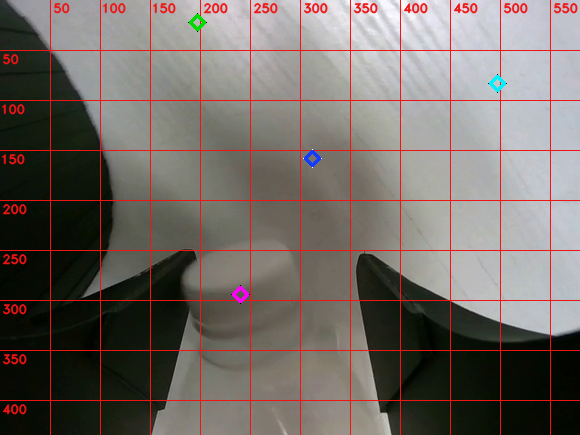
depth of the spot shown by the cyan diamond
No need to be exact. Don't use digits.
Twelve centimetres.

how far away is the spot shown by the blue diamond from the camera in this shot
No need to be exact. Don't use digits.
Fourteen centimetres.

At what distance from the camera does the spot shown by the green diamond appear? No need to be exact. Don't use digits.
Twelve centimetres.

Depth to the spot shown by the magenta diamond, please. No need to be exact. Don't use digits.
Fourteen centimetres.

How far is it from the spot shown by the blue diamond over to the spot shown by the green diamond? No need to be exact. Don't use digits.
Six centimetres.

